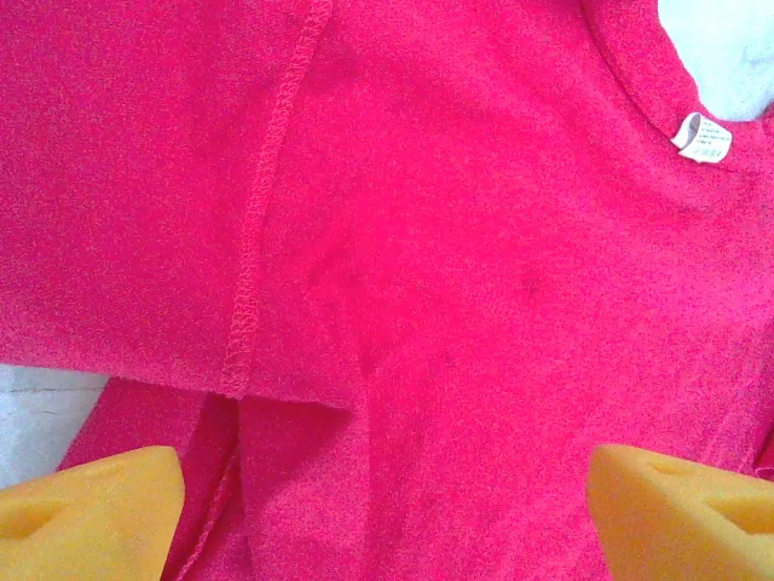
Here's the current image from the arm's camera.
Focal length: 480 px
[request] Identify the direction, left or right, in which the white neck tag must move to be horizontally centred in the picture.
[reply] Left.
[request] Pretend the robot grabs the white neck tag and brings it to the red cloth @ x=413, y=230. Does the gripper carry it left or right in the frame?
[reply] Left.
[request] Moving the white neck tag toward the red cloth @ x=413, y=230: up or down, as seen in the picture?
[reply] Down.
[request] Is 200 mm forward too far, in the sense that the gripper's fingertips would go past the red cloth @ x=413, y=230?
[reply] Yes.
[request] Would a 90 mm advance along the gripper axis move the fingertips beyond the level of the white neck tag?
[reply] No.
